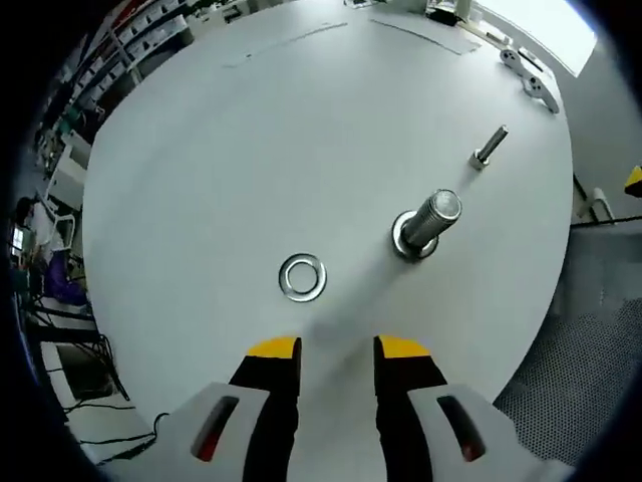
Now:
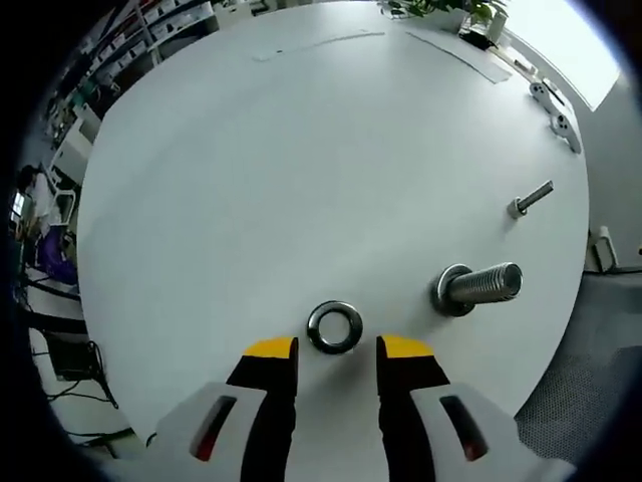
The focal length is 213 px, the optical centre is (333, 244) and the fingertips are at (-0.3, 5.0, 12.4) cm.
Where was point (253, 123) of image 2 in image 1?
[231, 122]
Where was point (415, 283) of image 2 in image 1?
[376, 235]
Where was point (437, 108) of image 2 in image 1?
[400, 84]
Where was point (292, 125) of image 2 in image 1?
[265, 118]
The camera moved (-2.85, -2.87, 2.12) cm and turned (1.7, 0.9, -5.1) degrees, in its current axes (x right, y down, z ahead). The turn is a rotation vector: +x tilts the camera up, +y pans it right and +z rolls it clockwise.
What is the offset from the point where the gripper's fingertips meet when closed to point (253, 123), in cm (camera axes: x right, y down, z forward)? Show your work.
Match in image 1: (231, 122)
Lens distortion: too large to triangulate
Depth by eye ≈ 18.6 cm
Right of the camera ≈ -8.4 cm
Down from the camera ≈ -12.8 cm
From the fingertips = (right, down, depth) - fingertips = (-8.4, -12.8, 18.6) - (-0.3, 5.0, 12.4) = (-8.1, -17.8, 6.2) cm
Between the fingers? no
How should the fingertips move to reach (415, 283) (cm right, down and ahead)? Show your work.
Match in image 1: (376, 235)
Lens distortion: too large to triangulate
Depth by eye ≈ 14.2 cm
Right of the camera ≈ 5.9 cm
Down from the camera ≈ 2.8 cm
From the fingertips = (right, down, depth) - fingertips = (5.9, 2.8, 14.2) - (-0.3, 5.0, 12.4) = (6.2, -2.2, 1.8) cm
Between the fingers? no
